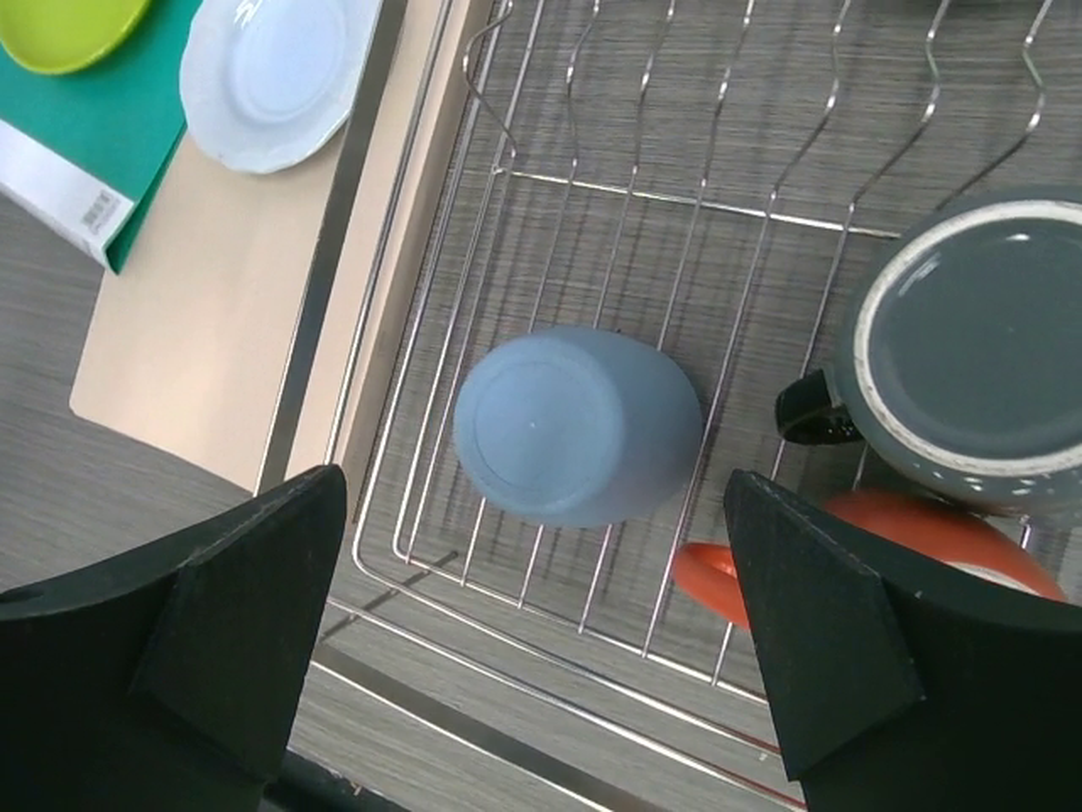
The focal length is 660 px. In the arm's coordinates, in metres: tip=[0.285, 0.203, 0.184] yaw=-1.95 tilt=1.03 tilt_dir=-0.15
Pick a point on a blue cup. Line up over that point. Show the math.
Blue cup: at (575, 425)
Going straight down, the gripper lands at: (579, 484)
Offset right in the picture: about -0.001 m
Offset up in the picture: about 0.016 m
Picture right, in the arm's axes = (cos(yaw), sin(yaw)) = (cos(-1.95), sin(-1.95)) = (-0.370, -0.929)
Picture up, in the arm's axes = (-sin(yaw), cos(yaw)) = (0.929, -0.370)
Move = offset right * picture right + offset up * picture up = -0.001 * (-0.370, -0.929) + 0.016 * (0.929, -0.370) = (0.015, -0.005) m
Target = tip + move = (0.285, 0.203) + (0.015, -0.005) = (0.300, 0.198) m
Distance to move = sqrt(0.015^2 + (-0.005)^2) = 0.016 m
Lined up before the move (within 0.02 m)? 0.016 < 0.02, so yes
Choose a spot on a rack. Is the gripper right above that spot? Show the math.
Rack: at (337, 237)
Going straight down, the gripper lands at: (579, 484)
Offset right in the picture: about -0.101 m
Offset up in the picture: about 0.090 m
Picture right, in the arm's axes = (cos(yaw), sin(yaw)) = (cos(-1.95), sin(-1.95)) = (-0.370, -0.929)
Picture up, in the arm's axes = (-sin(yaw), cos(yaw)) = (0.929, -0.370)
Move = offset right * picture right + offset up * picture up = -0.101 * (-0.370, -0.929) + 0.090 * (0.929, -0.370) = (0.121, 0.061) m
Target = tip + move = (0.285, 0.203) + (0.121, 0.061) = (0.406, 0.264) m
Distance to move = sqrt(0.121^2 + 0.061^2) = 0.136 m
Lined up (within 0.02 m)? 0.136 >= 0.02, so no
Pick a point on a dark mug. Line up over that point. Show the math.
Dark mug: at (991, 349)
Going straight down, the gripper lands at: (579, 484)
Offset right in the picture: about 0.104 m
Offset up in the picture: about 0.035 m
Picture right, in the arm's axes = (cos(yaw), sin(yaw)) = (cos(-1.95), sin(-1.95)) = (-0.370, -0.929)
Picture up, in the arm's axes = (-sin(yaw), cos(yaw)) = (0.929, -0.370)
Move = offset right * picture right + offset up * picture up = 0.104 * (-0.370, -0.929) + 0.035 * (0.929, -0.370) = (-0.006, -0.110) m
Target = tip + move = (0.285, 0.203) + (-0.006, -0.110) = (0.279, 0.093) m
Distance to move = sqrt((-0.006)^2 + (-0.110)^2) = 0.110 m
Lined up before the move (within 0.02 m)? 0.110 >= 0.02, so no
